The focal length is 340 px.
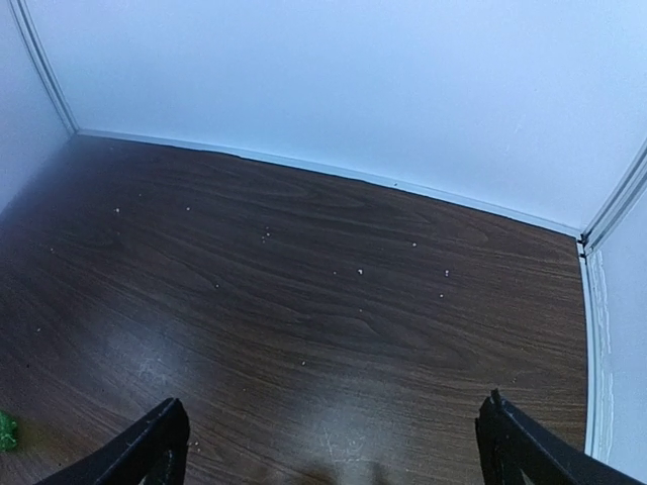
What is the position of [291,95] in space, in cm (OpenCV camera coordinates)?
(-5.5, -21.8, 48.4)

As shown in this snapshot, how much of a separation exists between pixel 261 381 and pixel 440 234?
0.304m

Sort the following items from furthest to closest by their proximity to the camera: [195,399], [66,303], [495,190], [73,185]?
[73,185] > [495,190] > [66,303] > [195,399]

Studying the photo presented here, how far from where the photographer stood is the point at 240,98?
1.685 feet

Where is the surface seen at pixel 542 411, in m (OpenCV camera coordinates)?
(0.246, 0.197, 0.308)

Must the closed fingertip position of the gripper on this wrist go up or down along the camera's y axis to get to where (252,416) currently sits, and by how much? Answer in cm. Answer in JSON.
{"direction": "down", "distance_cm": 13.0}

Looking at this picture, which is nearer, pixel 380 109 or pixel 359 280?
pixel 359 280

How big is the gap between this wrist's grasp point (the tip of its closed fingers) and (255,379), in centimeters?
28.3

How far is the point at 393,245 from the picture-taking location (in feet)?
1.494

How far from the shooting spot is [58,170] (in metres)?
0.589

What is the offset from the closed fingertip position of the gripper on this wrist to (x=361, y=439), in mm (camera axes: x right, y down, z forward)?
(32, 146, 215)

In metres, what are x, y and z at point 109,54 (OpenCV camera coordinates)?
(-0.422, -0.360, 0.501)

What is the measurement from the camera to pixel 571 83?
1.063 ft

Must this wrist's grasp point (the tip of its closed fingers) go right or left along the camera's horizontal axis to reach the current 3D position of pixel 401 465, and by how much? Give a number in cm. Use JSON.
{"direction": "right", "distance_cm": 7.2}

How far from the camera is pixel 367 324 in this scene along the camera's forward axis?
386 mm

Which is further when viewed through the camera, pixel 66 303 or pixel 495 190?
pixel 495 190

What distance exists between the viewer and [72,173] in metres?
0.576

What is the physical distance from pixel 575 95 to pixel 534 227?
0.218 meters

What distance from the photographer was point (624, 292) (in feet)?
1.177

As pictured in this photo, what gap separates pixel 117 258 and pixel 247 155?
0.915 ft

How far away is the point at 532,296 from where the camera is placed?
15.78 inches

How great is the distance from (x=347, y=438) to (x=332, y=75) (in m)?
0.449

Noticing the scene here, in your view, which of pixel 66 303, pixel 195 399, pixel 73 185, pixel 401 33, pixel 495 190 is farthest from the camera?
pixel 73 185

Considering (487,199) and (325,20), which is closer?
(325,20)

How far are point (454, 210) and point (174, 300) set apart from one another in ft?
1.364

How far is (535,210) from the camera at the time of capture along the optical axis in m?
0.492

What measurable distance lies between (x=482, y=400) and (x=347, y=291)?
0.679ft
